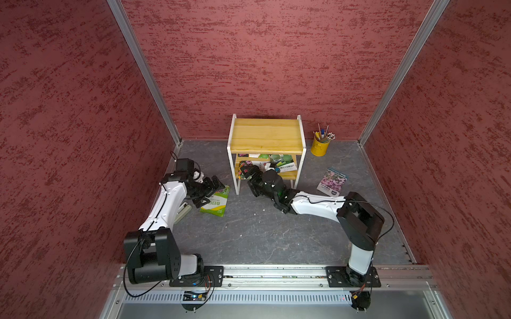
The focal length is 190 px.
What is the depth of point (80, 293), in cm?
59.9
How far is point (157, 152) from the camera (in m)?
1.04
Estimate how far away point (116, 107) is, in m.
0.74
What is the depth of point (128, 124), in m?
0.81
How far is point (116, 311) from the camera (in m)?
0.69
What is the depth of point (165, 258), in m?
0.42
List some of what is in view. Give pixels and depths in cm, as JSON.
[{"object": "yellow pen cup", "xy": [320, 146], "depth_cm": 108.8}]
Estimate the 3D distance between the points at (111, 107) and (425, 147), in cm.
125.0
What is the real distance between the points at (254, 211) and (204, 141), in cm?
57.2
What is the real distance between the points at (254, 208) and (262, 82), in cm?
62.7
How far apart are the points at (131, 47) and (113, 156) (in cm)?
46.9
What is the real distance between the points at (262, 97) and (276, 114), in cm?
14.5
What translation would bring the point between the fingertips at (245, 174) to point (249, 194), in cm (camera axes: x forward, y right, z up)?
13.0, 0.8, -11.3
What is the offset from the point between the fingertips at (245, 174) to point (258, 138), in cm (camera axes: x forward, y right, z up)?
-8.2, 6.0, 15.4
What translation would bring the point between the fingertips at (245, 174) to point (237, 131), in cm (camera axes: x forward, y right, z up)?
-5.1, -2.8, 18.5
